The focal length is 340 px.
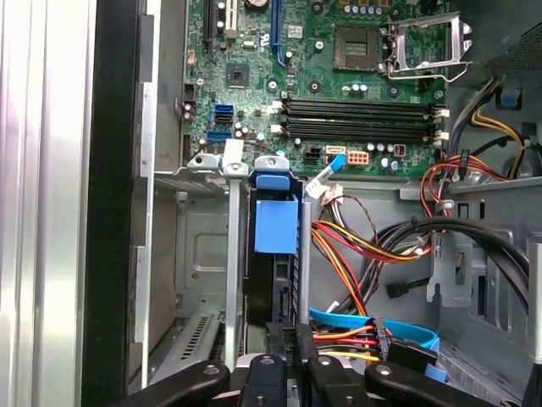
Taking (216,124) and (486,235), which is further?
(216,124)

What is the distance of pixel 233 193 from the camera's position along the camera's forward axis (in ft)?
0.57

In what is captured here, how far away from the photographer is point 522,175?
333 millimetres

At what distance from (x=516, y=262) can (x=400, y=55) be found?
207 millimetres

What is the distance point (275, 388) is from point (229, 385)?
1.7 cm

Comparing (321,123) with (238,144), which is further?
(321,123)

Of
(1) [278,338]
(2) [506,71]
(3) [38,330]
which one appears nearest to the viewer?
(1) [278,338]

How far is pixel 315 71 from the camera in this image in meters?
0.32

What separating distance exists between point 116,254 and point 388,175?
10.15 inches

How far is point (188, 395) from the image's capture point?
0.09m

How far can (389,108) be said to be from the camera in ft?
1.03

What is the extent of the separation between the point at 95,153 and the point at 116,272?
54 mm

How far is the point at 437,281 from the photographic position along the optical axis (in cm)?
27.4

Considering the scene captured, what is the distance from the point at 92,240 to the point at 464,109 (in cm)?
33.2

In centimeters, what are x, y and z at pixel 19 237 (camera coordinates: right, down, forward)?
(-24.1, 2.9, 31.8)

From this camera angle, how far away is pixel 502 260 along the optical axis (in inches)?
8.77

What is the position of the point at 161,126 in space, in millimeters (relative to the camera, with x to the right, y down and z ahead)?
(-84, -62, 257)

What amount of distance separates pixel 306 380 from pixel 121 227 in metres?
0.10

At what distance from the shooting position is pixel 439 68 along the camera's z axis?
0.31 meters

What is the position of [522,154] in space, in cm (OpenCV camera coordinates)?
(21.1, -4.5, 27.8)

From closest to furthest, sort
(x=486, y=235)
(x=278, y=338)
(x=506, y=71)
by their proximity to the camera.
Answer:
(x=278, y=338), (x=486, y=235), (x=506, y=71)

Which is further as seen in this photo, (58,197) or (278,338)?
(58,197)

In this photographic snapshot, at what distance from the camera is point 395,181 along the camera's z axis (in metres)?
0.33
